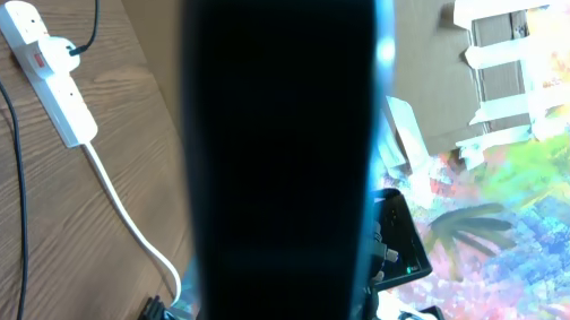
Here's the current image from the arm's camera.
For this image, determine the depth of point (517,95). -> The camera is separated from point (517,95) by 897 millimeters.
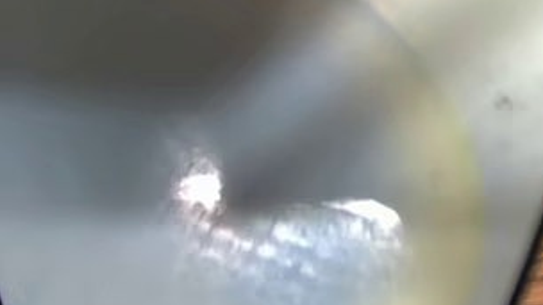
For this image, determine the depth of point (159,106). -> The camera is separated from point (159,106) by 70 millimeters.
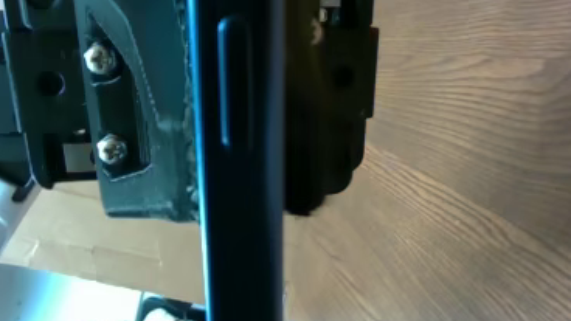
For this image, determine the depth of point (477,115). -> The camera is separated from point (477,115) by 460 millimeters.
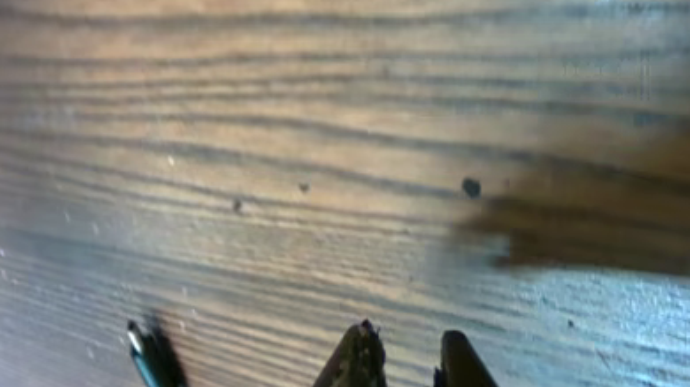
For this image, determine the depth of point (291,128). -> The camera is separated from point (291,128) by 121 millimeters.
